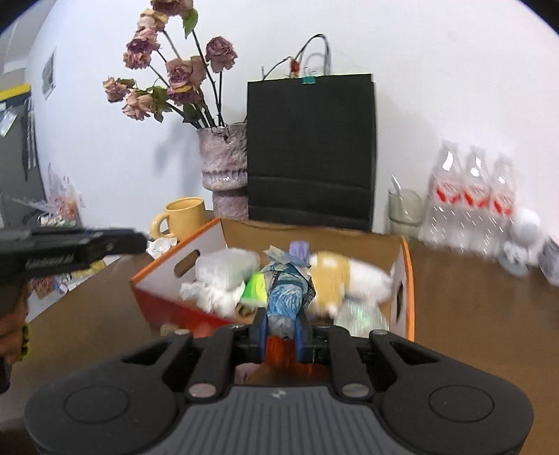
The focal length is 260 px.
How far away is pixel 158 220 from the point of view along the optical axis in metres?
0.52

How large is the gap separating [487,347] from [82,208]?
6.243 feet

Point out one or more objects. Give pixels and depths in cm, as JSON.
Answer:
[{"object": "yellow-and-white plush toy", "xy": [335, 277], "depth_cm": 32.0}, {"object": "white plastic bag", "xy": [223, 267], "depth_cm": 35.9}, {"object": "crinkled blue snack packet", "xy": [284, 297], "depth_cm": 13.3}]

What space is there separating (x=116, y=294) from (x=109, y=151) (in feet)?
2.86

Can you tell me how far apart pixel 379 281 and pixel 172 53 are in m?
0.81

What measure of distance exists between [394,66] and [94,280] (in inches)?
29.51

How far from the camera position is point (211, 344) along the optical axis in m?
0.08

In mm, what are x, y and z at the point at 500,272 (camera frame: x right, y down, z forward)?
(440, 41, 382)

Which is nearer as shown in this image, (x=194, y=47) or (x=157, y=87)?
(x=157, y=87)

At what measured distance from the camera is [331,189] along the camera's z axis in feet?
1.51

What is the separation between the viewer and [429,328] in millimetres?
296

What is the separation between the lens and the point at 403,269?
317mm

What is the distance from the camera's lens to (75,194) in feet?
4.17

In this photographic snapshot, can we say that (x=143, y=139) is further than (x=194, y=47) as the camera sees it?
Yes

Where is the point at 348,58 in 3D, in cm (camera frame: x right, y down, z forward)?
(14.0, -40.0, 41.6)

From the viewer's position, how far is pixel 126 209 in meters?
1.02

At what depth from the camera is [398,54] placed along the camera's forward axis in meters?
0.36

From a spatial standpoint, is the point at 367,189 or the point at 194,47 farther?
the point at 194,47
